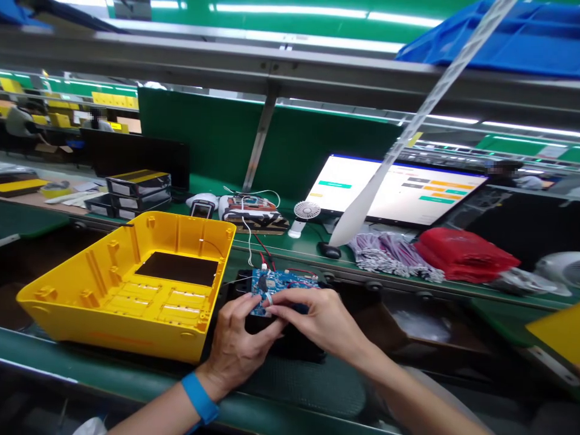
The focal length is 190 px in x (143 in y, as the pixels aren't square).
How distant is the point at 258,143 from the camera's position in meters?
0.806

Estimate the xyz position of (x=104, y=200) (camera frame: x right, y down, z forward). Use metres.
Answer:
(-0.660, -0.083, 0.533)

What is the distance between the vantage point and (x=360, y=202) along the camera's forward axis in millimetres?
419

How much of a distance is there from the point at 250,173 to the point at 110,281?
756mm

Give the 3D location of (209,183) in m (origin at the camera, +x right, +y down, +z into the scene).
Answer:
(-0.418, -0.241, 0.932)

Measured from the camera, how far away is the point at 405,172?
79.6cm

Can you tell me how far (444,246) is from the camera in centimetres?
80.0

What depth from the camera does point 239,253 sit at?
0.615 metres

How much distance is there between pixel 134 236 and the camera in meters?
0.366

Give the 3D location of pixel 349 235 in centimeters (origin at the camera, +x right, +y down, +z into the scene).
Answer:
(12.1, 5.3, 47.2)

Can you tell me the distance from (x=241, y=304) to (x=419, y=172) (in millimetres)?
821

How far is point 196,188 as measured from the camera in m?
0.851

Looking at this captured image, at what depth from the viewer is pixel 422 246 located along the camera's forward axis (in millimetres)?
880

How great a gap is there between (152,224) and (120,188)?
22.3cm

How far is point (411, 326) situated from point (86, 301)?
105.2 cm

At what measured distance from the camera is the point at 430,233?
87.1cm
